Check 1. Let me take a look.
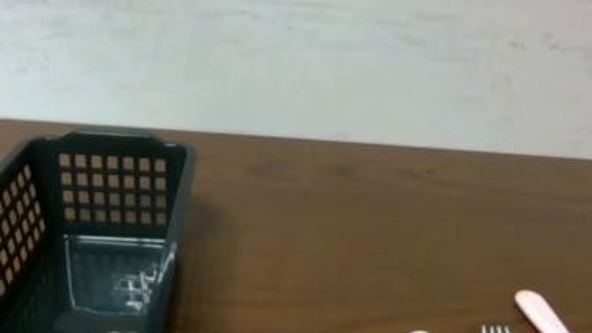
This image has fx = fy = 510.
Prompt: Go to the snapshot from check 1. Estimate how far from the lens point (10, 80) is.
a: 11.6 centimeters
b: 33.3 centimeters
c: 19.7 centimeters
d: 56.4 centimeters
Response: d

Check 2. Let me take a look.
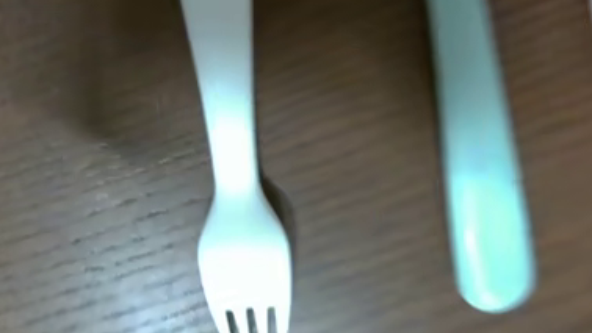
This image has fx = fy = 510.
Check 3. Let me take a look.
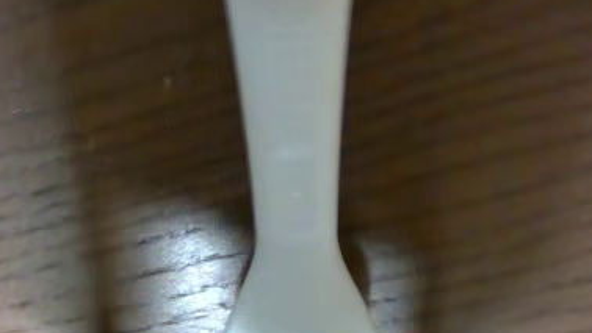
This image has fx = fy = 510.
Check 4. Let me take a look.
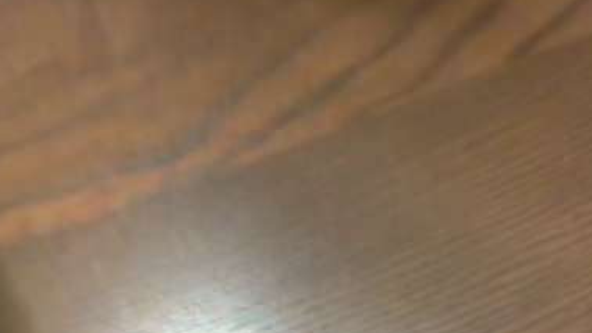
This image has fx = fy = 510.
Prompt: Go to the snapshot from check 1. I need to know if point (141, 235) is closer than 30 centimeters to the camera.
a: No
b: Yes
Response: a

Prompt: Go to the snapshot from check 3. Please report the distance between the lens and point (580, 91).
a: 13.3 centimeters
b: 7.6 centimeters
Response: b

